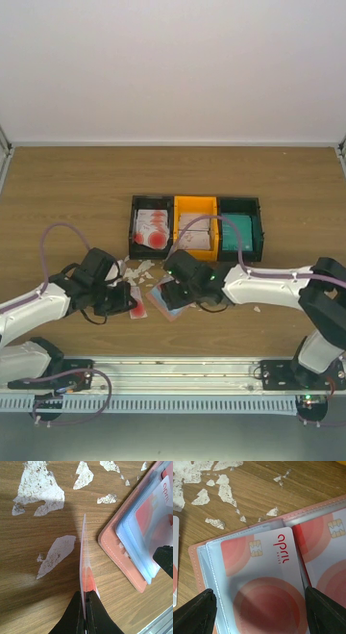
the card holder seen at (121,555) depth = 0.129 meters
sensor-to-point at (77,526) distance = 0.100 meters
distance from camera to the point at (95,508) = 0.105 meters
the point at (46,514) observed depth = 0.085 meters
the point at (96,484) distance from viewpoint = 0.100 meters
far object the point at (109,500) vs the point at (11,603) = the point at (109,500)
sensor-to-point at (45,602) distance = 0.100 meters
